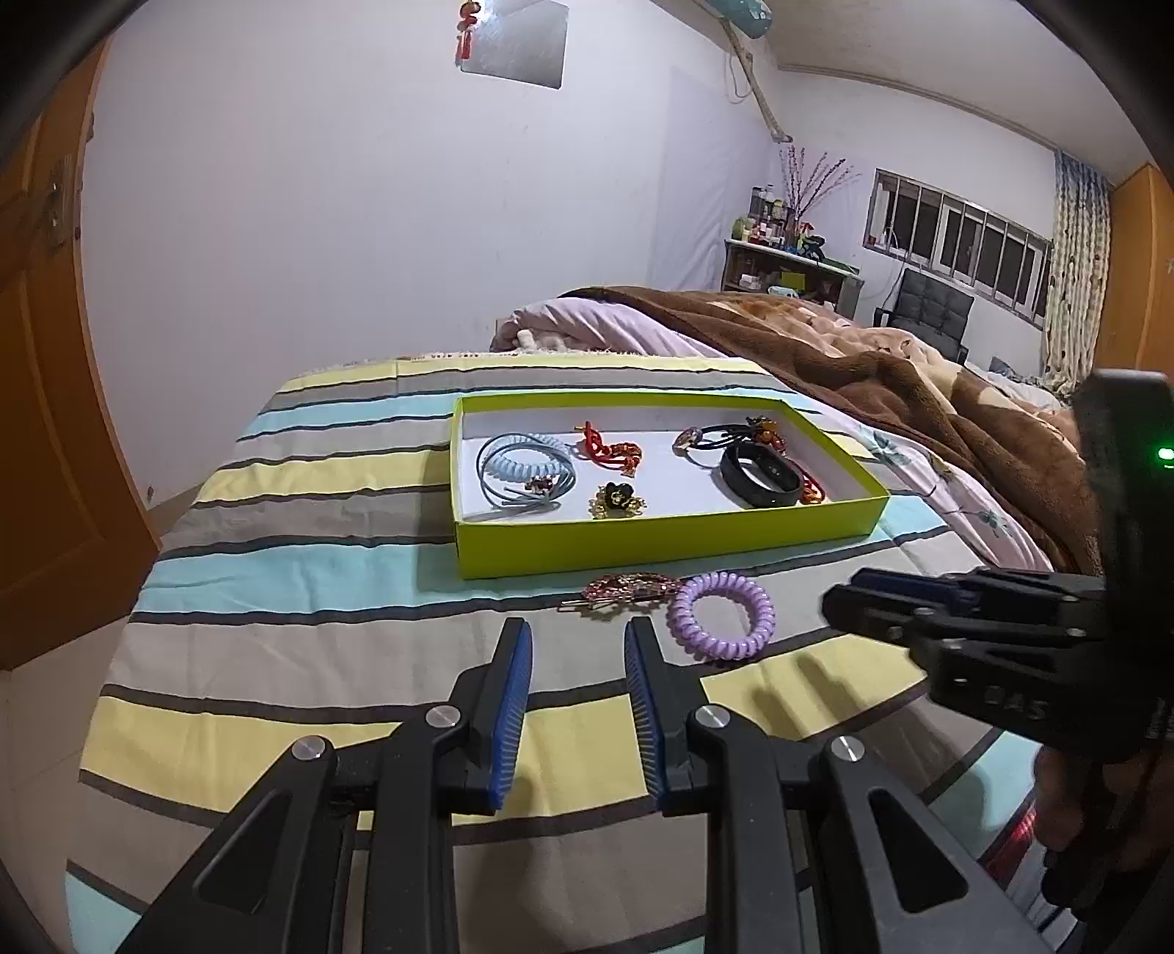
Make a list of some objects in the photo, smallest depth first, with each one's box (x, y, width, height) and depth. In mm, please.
1. purple spiral hair tie: [668, 571, 108, 89]; 203 mm
2. pink hair clip: [560, 571, 122, 38]; 217 mm
3. light blue bracelet: [475, 434, 102, 74]; 264 mm
4. light blue bracelet: [482, 432, 87, 51]; 285 mm
5. red braided bracelet: [787, 458, 38, 46]; 298 mm
6. black wristband: [720, 440, 83, 68]; 300 mm
7. red braided bracelet: [575, 421, 67, 57]; 307 mm
8. black cord bracelet: [673, 416, 113, 38]; 343 mm
9. black office chair: [874, 269, 100, 95]; 1668 mm

